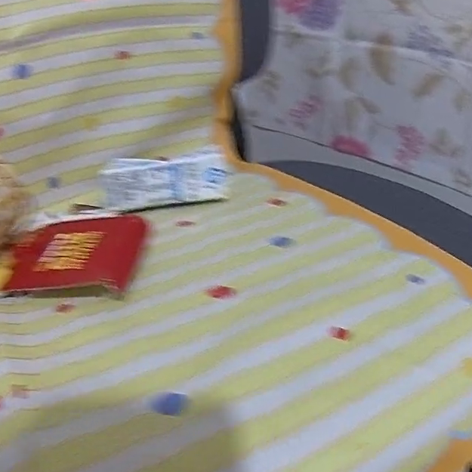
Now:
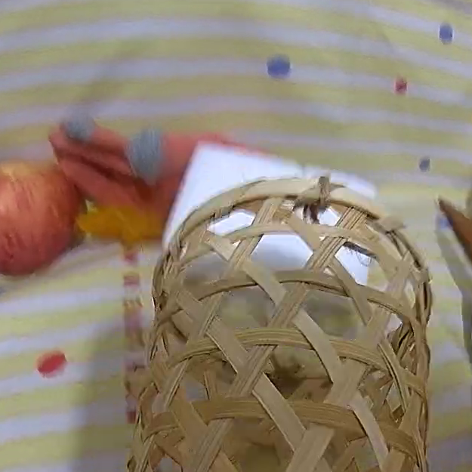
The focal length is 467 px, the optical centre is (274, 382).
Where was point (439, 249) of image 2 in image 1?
hidden
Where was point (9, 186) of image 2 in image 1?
out of view
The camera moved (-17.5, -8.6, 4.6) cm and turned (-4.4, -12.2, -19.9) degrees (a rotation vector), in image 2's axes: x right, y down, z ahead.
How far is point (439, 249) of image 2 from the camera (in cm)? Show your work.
In image 1: hidden, so can't triangulate
Estimated depth ~ 30.5 cm
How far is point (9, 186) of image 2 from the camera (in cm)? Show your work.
In image 1: out of view, so can't triangulate
Estimated depth ~ 21.8 cm
